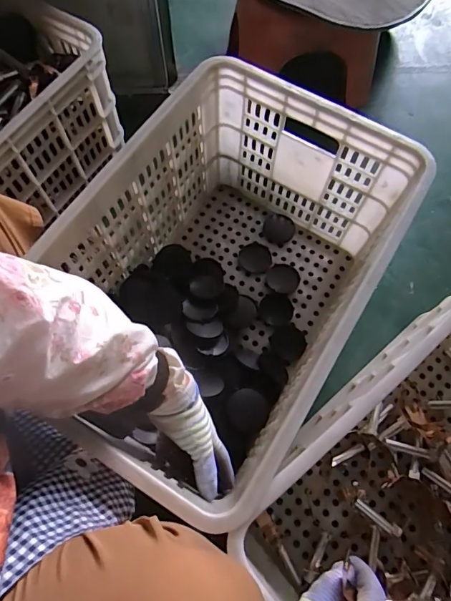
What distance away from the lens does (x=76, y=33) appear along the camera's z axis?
0.620 metres

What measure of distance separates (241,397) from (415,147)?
1.372 ft

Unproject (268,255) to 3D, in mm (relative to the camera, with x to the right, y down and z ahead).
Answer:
(80, -84, 767)

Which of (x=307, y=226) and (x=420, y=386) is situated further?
(x=307, y=226)

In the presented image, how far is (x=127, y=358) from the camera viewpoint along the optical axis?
0.367 m

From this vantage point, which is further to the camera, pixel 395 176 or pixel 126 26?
pixel 126 26

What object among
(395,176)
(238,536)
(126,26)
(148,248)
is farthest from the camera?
(126,26)

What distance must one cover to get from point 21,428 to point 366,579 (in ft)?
1.300

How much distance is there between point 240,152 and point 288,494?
0.575 metres

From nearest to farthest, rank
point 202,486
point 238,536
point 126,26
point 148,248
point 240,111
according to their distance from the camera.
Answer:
point 238,536 < point 202,486 < point 240,111 < point 148,248 < point 126,26

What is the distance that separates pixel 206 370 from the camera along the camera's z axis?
0.639 m

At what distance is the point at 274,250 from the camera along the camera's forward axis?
0.773 metres

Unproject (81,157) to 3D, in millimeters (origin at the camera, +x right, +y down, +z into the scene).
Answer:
(-248, -246, 704)

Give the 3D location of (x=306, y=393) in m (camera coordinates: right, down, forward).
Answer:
(0.084, 0.096, 0.422)

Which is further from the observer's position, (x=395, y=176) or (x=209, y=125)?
(x=209, y=125)

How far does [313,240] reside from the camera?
2.576ft

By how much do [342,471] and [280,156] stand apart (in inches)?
20.35

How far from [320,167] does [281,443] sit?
440 millimetres

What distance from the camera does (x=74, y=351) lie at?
1.037 ft

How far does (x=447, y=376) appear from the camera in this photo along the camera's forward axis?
2.287 feet

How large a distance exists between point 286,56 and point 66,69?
45.4 cm

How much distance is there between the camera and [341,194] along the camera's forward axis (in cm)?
66.8

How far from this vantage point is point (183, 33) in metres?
1.005
